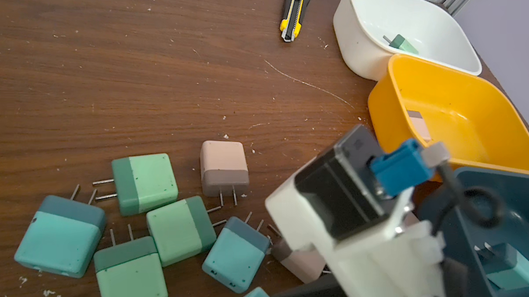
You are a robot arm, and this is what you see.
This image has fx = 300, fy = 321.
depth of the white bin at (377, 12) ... 21.0 inches
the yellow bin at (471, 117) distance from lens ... 19.7 inches
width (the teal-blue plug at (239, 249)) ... 1.6 inches
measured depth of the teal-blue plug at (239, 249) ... 9.5 inches
